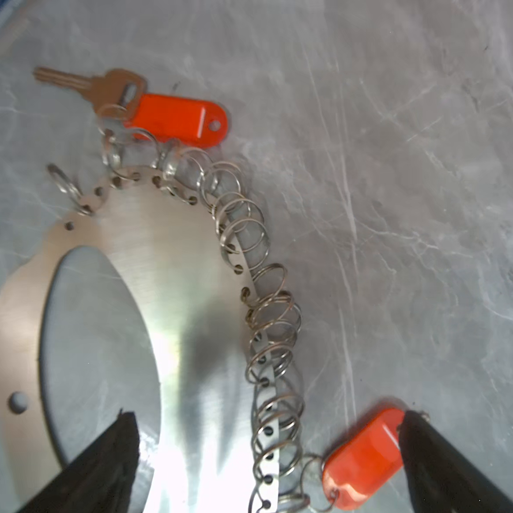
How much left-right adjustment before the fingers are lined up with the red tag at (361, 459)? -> To line the gripper up with the red tag at (361, 459), it needs to move 4.1 cm to the right.
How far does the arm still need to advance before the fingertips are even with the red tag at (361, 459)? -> In the gripper's forward direction, the gap from the tips to the red tag at (361, 459) measures 1.7 cm.
